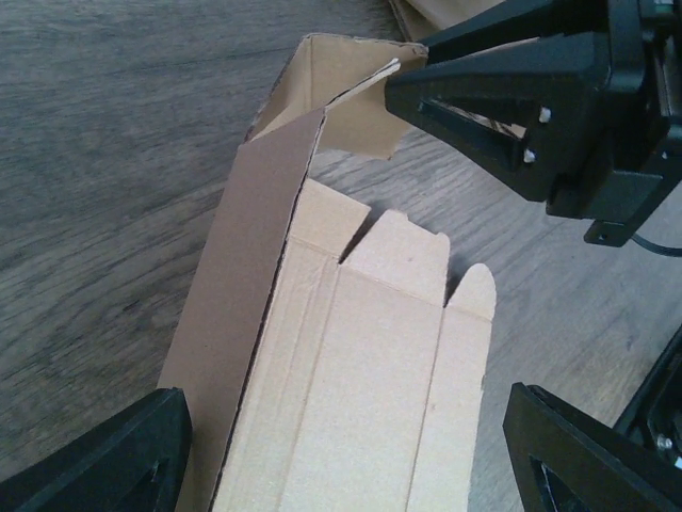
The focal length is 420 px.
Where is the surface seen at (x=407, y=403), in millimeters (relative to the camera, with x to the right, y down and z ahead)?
(40, 93, 270)

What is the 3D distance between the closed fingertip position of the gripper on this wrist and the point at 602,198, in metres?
0.113

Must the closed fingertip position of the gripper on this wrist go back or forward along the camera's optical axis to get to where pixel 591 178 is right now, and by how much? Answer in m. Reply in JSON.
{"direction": "forward", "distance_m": 0.051}

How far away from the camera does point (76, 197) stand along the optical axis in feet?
0.620

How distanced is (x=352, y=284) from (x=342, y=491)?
12.0 cm

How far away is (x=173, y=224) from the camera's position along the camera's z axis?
0.210 metres

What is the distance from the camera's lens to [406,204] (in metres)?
0.290

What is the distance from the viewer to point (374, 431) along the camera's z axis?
255 millimetres

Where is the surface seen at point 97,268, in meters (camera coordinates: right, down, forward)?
(-0.114, 0.004, 0.190)

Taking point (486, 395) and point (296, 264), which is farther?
point (486, 395)

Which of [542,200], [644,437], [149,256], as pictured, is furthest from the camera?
[644,437]

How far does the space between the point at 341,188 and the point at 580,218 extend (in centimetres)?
14.5

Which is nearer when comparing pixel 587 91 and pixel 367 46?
pixel 587 91

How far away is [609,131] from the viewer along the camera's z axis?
138mm

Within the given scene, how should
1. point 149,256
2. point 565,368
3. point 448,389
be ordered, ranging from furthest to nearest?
point 565,368 → point 448,389 → point 149,256

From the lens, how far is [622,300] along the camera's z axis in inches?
16.75

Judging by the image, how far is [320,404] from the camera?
0.239 meters

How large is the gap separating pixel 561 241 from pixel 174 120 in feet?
1.101

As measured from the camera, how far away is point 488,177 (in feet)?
1.109

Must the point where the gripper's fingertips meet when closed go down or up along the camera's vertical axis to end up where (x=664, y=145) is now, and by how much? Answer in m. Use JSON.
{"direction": "up", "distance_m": 0.067}

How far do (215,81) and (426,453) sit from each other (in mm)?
261

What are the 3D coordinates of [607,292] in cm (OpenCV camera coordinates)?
(26.2, 3.3, 41.3)

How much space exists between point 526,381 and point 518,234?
0.395 ft

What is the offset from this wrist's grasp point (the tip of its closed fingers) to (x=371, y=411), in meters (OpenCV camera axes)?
(0.015, 0.058, 0.160)

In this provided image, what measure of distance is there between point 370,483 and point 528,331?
0.181 m

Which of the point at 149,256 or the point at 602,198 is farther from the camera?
the point at 149,256

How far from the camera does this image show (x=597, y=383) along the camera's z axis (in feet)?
1.267
